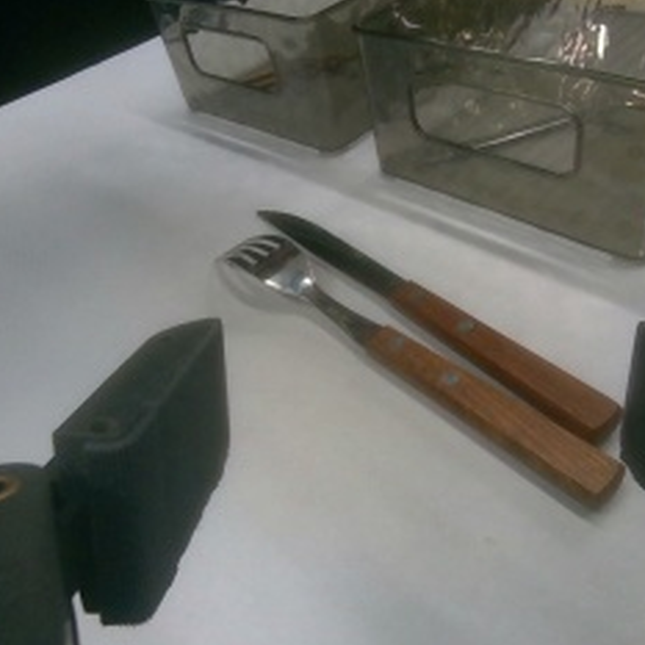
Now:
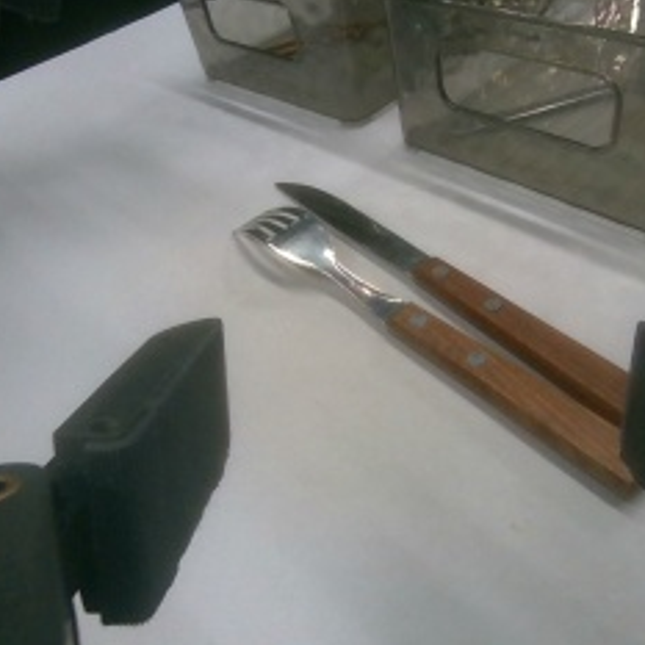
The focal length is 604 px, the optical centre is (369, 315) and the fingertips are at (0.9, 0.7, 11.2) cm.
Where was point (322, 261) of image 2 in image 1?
[301, 287]
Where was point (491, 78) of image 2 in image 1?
[464, 107]
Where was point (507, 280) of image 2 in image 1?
[479, 302]
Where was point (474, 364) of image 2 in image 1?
[449, 383]
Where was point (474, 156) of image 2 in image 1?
[447, 183]
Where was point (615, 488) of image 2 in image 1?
[583, 499]
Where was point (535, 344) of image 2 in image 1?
[507, 364]
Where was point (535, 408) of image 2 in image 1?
[507, 425]
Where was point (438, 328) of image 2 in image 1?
[414, 349]
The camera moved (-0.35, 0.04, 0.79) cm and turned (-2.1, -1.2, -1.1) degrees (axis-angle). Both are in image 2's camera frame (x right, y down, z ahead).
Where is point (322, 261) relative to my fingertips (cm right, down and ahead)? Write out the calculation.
Same point in image 1: (301, 287)
Lens distortion: small
Corrected for the turn = (301, 287) rotated by (2.1, 1.2, 1.1) degrees = (314, 264)
Disparity in x = 314 - 322 = -8 px, too small to triangulate
Depth by eye ≈ 24.8 cm
Right of the camera = (x - centre x) · depth / focal length = (322 - 369) · 24.8 / 604 = -1.9 cm
Down from the camera = (y - centre y) · depth / focal length = (261 - 315) · 24.8 / 604 = -2.2 cm
From the fingertips = (right, down, depth) - fingertips = (-1.9, -2.2, 24.8) - (0.9, 0.7, 11.2) = (-2.8, -2.9, 13.6) cm
Between the fingers? no
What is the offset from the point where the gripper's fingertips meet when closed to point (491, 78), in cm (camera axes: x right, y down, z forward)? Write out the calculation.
Same point in image 1: (464, 107)
Lens distortion: small
Corrected for the turn = (464, 107) rotated by (2.1, 1.2, 1.1) degrees = (483, 83)
Disparity in x = 483 - 491 = -8 px, too small to triangulate
Depth by eye ≈ 24.7 cm
Right of the camera = (x - centre x) · depth / focal length = (491 - 369) · 24.7 / 604 = 5.0 cm
Down from the camera = (y - centre y) · depth / focal length = (78 - 315) · 24.7 / 604 = -9.7 cm
From the fingertips = (right, down, depth) - fingertips = (5.0, -9.7, 24.7) - (0.9, 0.7, 11.2) = (4.1, -10.4, 13.5) cm
Between the fingers? no
